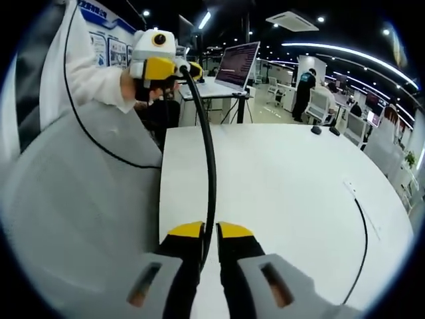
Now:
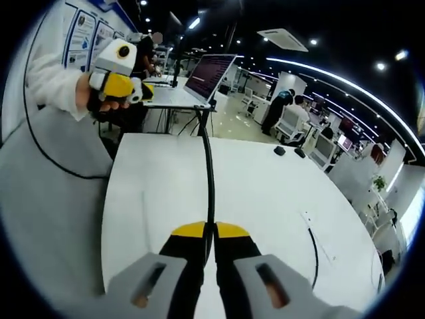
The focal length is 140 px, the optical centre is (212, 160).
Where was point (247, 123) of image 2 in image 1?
[277, 114]
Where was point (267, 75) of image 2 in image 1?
[286, 61]
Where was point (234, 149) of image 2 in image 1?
[275, 132]
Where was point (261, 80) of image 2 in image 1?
[282, 68]
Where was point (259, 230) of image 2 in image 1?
[313, 200]
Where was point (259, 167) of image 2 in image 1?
[301, 145]
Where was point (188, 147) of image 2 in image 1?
[233, 133]
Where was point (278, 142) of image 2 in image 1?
[312, 125]
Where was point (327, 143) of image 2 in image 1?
[357, 121]
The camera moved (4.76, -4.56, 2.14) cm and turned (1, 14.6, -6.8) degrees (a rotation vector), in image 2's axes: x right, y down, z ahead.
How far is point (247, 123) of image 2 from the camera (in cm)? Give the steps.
In image 1: (277, 114)
Lens distortion: too large to triangulate
Depth by eye ≈ 369.1 cm
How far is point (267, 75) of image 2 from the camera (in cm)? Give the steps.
In image 1: (286, 61)
Lens distortion: too large to triangulate
Depth by eye ≈ 487.6 cm
